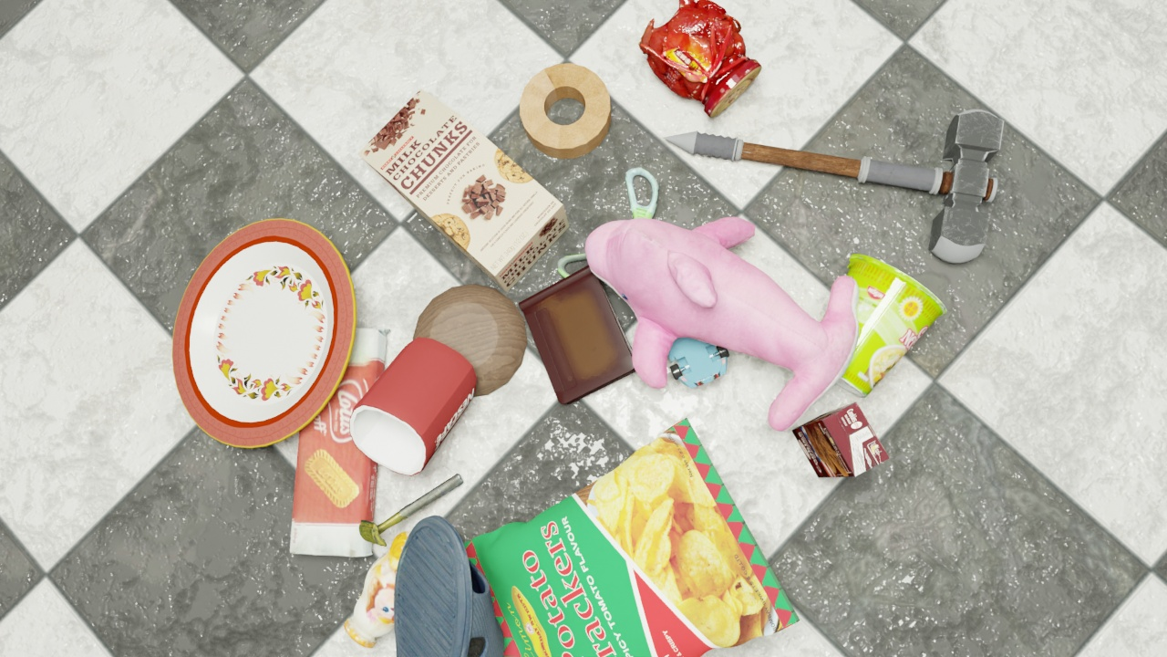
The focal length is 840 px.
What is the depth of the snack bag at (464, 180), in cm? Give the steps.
Opposite edges: (393, 116), (543, 254)
Real size across the view ≈ 20.6 cm
Size in the image = √((543 − 393)² + (254 − 116)²) = 204 px
Distance = focal length × real size ÷ size in the image = 840 × 20.6 ÷ 204 = 84.8 cm
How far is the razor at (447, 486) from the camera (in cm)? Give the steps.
Opposite edges: (359, 533), (462, 483)
Real size across the view ≈ 10.9 cm
Size in the image = √((462 − 359)² + (533 − 483)²) = 114 px
Distance = focal length × real size ÷ size in the image = 840 × 10.9 ÷ 114 = 80.3 cm
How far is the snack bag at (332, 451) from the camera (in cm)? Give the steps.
Opposite edges: (358, 328), (342, 556)
Real size across the view ≈ 22.4 cm
Size in the image = √((358 − 342)² + (556 − 328)²) = 229 px
Distance = focal length × real size ÷ size in the image = 840 × 22.4 ÷ 229 = 82.2 cm
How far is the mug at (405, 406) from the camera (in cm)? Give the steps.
Opposite edges: (452, 348), (373, 461)
Real size across the view ≈ 13.0 cm
Size in the image = √((452 − 373)² + (461 − 348)²) = 138 px
Distance = focal length × real size ÷ size in the image = 840 × 13.0 ÷ 138 = 79.1 cm
